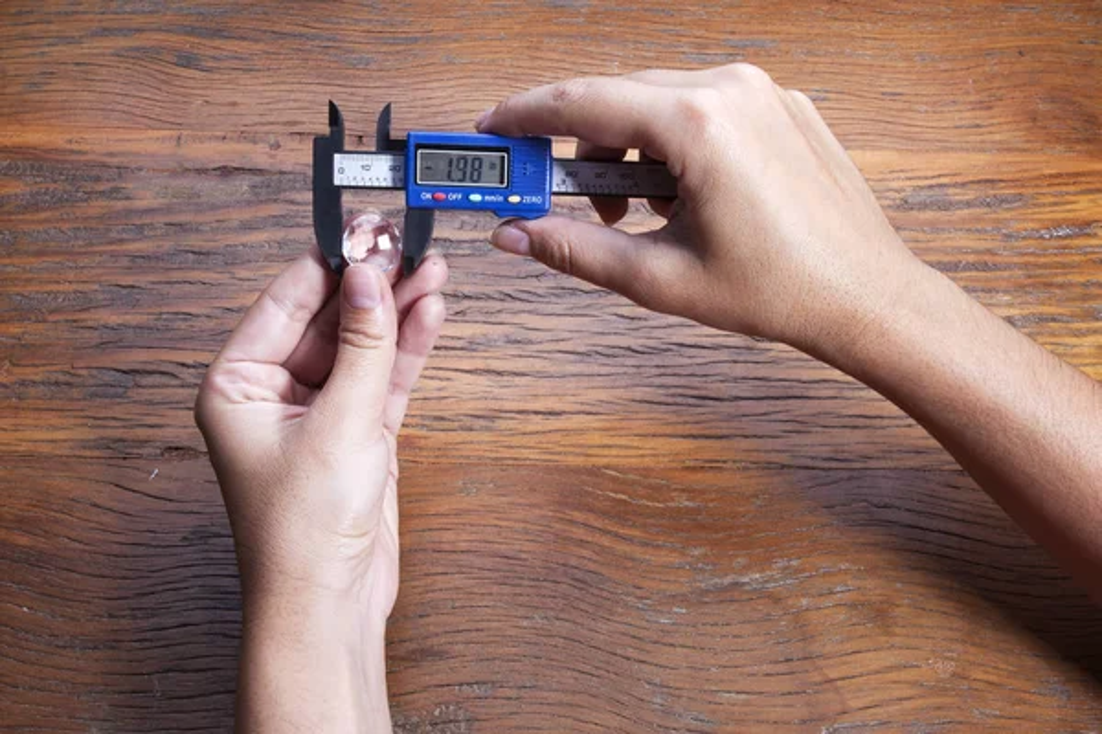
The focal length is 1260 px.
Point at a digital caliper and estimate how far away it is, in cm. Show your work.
Pixel: (461, 178)
Endpoints: (314, 186), (674, 178)
Apparent span = √((674 - 314)² + (186 - 178)²) = 360 px
Real span ≈ 12.7 cm
Distance from the camera = focal length × real span / apparent span = 1260 × 12.7 / 360 = 44.5 cm
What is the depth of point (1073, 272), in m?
0.512
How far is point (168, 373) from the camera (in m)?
0.492
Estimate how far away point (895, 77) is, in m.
0.532
